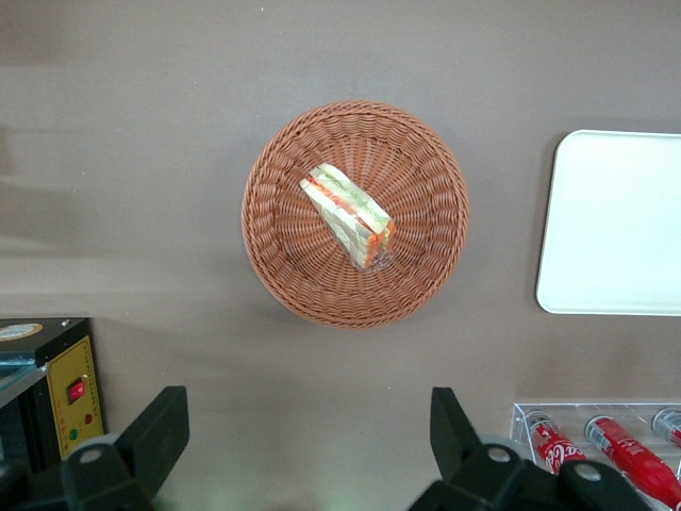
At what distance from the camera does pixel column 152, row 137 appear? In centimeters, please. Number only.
55.2
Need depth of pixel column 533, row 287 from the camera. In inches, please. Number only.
24.3
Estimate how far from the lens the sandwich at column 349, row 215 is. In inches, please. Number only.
18.8
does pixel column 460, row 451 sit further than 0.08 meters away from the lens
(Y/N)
Y
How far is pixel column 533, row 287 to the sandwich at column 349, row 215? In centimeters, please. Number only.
32.5
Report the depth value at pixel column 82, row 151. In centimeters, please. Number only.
55.2
